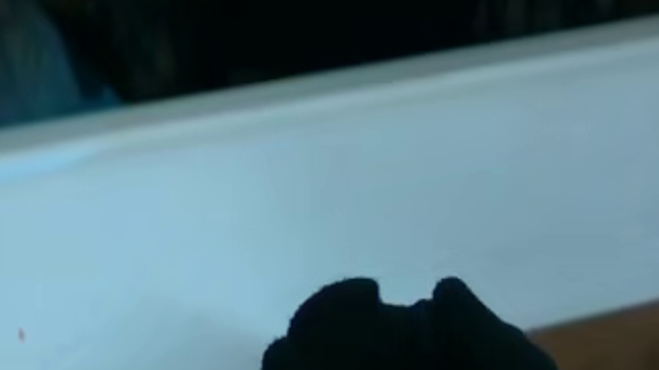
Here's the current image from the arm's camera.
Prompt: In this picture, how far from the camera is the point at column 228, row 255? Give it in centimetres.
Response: 70.3 cm or so.

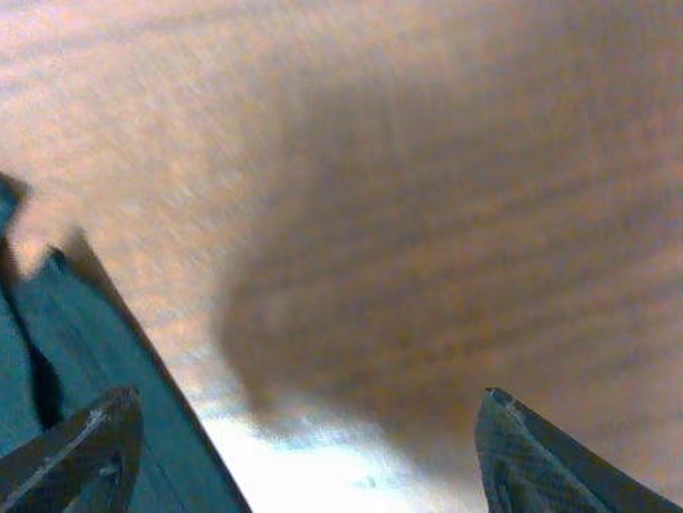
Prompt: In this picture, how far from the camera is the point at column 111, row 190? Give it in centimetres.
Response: 12.9 cm or so.

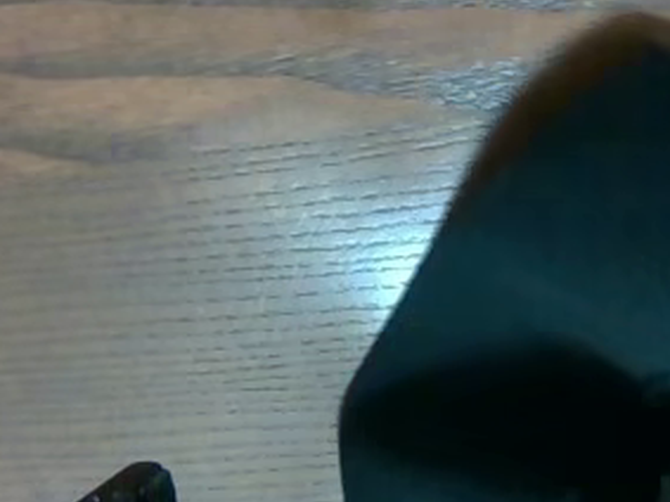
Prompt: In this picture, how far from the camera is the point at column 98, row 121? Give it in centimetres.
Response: 18.2 cm or so.

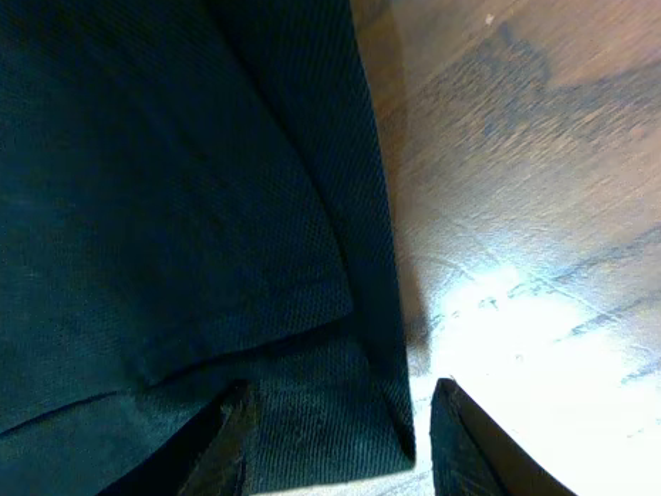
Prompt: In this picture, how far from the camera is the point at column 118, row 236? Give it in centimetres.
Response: 9.0 cm or so.

